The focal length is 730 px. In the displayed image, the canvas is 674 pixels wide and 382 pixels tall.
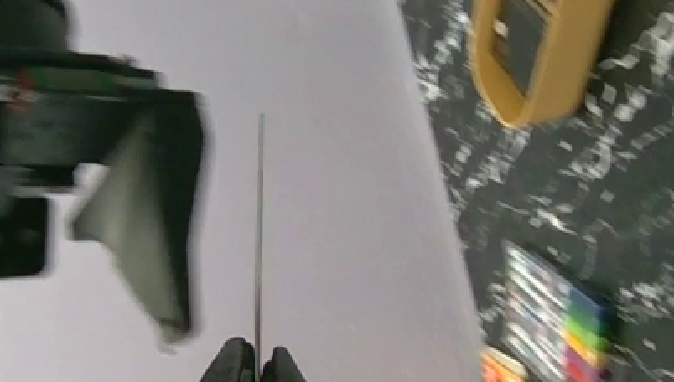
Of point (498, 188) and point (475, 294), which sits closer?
point (498, 188)

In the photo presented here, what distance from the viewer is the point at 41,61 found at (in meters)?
0.224

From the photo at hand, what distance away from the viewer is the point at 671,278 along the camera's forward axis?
0.458 meters

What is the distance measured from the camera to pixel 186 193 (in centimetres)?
23.2

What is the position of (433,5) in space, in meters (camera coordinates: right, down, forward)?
(0.097, -0.188, 0.776)

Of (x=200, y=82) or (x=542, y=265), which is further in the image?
(x=200, y=82)

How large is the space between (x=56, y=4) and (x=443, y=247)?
61.0cm

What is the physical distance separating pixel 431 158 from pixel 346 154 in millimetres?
98

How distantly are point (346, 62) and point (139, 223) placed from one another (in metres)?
0.653

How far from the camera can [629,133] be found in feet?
1.578

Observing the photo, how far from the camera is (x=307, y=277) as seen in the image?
0.783 m

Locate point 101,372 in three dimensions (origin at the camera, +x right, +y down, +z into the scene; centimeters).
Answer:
(-24.5, 18.8, 72.1)

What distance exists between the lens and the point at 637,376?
0.503 meters

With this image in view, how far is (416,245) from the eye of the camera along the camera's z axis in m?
0.811

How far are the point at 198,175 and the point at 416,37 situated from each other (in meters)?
0.630

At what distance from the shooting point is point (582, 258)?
1.813ft

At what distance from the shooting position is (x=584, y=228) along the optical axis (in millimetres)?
548

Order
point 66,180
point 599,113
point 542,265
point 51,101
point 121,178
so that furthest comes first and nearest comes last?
point 542,265 > point 599,113 > point 66,180 > point 121,178 > point 51,101

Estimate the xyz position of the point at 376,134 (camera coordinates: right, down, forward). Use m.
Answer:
(0.043, -0.062, 0.844)

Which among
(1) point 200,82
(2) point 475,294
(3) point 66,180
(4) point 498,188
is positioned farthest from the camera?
(1) point 200,82

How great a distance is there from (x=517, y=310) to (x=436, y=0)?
322mm

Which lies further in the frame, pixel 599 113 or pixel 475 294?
pixel 475 294

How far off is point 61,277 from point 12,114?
0.565m
